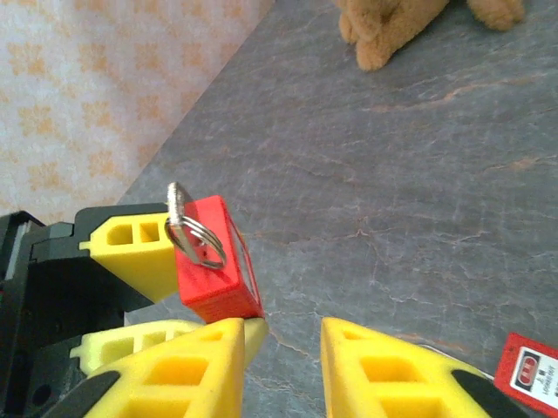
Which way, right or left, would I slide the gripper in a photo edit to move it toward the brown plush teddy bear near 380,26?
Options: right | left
right
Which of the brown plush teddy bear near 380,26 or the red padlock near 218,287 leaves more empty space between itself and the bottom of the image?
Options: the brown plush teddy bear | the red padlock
the brown plush teddy bear
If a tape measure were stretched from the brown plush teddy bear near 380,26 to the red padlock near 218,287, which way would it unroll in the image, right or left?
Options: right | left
left
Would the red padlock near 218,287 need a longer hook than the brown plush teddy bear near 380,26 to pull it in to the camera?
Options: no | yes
no
